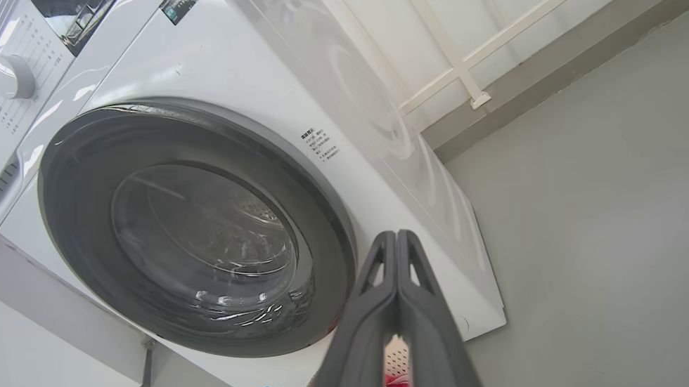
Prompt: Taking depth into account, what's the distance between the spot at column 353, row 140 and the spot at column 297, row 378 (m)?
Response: It's about 0.533 m.

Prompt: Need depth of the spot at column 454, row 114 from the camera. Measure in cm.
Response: Maybe 117.8 cm.

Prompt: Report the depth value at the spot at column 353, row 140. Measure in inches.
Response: About 17.2 in.

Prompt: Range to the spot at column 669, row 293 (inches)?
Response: Maybe 16.6 in.

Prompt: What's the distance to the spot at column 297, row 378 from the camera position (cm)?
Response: 71.7 cm.

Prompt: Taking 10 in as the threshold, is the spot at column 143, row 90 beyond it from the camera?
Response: Yes.

